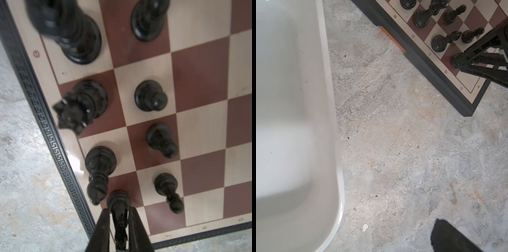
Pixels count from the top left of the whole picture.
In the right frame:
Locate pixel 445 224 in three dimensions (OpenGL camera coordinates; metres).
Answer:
(0.027, -0.041, -0.097)

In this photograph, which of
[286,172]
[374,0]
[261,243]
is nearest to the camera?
[261,243]

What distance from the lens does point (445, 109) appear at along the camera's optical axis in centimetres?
29.6

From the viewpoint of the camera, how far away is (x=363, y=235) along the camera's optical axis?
0.243 m

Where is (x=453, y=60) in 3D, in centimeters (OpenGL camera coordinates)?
(8.8, 7.9, -27.3)

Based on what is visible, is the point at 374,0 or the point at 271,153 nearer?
the point at 271,153

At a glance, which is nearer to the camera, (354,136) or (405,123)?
(354,136)

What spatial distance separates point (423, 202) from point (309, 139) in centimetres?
17.4

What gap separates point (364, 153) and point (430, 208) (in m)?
0.122

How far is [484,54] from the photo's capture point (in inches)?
9.82

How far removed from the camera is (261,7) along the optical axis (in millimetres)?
177

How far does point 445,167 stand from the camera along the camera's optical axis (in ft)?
0.981

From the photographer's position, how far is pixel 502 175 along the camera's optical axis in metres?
0.351

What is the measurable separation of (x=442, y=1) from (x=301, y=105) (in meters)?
0.207

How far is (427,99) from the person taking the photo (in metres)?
0.281

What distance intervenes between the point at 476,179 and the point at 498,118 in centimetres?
9.5

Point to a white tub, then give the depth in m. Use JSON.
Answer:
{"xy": [328, 84], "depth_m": 0.151}

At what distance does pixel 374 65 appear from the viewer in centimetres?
24.3
